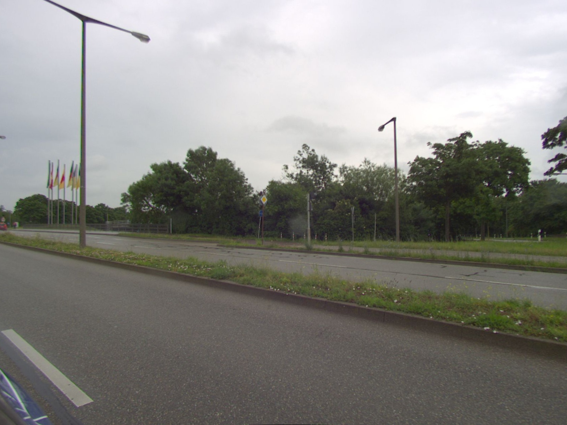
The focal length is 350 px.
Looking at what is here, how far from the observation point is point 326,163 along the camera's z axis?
4961cm

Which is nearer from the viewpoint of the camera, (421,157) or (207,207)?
(421,157)

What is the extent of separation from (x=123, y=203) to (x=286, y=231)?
22.8 metres

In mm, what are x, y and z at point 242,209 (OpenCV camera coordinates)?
(-4202, -292, 36307)

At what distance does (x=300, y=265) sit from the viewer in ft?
38.1

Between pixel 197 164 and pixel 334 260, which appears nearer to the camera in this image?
pixel 334 260

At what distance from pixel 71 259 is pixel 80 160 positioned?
4.32 m

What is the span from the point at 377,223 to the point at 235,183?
1516cm

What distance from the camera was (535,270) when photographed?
11.0 metres

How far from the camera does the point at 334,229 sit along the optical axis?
34.7 meters

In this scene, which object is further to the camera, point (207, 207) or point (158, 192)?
point (158, 192)

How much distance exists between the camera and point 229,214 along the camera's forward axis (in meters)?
37.2

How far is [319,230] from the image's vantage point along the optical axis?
39.1 meters

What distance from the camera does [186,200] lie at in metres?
37.8

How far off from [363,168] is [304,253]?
24.8m

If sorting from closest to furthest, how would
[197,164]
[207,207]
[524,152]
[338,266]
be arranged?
[338,266] → [207,207] → [197,164] → [524,152]

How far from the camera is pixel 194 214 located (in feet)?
145

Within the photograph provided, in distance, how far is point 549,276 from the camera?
31.0ft

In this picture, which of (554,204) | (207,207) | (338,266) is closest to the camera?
(338,266)

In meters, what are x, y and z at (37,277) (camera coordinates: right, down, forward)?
(-6.27, 1.61, 9.17)

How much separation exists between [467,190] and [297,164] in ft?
84.6

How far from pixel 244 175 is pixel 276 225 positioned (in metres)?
6.12

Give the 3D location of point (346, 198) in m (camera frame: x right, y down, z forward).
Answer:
(6.62, -1.44, 36.80)
